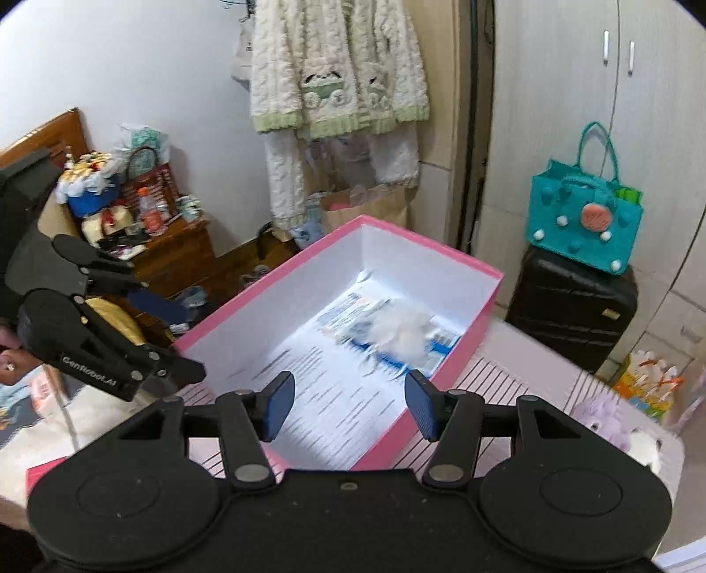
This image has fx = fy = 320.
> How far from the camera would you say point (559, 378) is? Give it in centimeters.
35.1
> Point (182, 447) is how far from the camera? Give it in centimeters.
6.2
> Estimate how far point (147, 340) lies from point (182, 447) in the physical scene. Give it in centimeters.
122.7
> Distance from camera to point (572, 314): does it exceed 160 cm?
no
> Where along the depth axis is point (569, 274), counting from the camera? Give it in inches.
27.4
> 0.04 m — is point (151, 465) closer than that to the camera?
no
